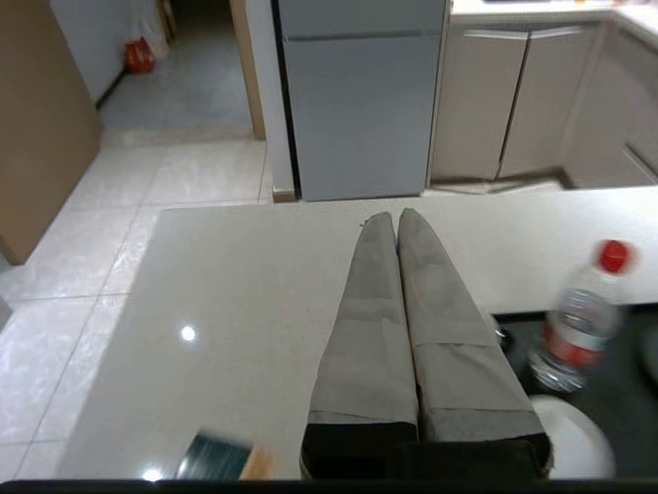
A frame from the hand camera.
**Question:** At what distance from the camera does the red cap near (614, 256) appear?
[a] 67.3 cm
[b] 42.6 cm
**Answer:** [b] 42.6 cm

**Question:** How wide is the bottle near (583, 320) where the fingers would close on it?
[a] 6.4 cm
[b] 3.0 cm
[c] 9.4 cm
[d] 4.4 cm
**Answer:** [a] 6.4 cm

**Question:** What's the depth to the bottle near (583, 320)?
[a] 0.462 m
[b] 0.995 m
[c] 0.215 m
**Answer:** [a] 0.462 m

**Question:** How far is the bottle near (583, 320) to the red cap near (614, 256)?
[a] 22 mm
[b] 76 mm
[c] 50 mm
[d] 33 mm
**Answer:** [b] 76 mm

